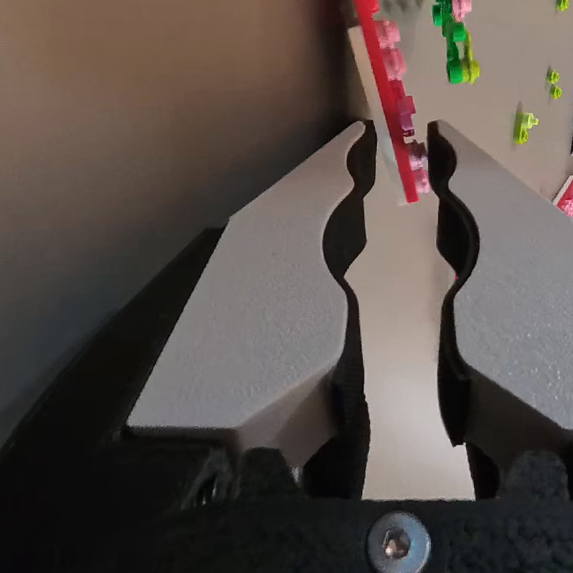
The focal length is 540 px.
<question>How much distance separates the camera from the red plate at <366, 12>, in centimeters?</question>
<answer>11.5 centimeters</answer>
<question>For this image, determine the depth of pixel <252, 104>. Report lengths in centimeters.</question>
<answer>11.6 centimeters</answer>
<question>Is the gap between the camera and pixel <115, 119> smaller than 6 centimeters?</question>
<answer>No</answer>
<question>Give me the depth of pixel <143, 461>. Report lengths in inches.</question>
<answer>2.8 inches</answer>
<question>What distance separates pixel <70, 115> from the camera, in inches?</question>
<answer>3.6 inches</answer>
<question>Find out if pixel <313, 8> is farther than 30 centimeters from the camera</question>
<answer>No</answer>
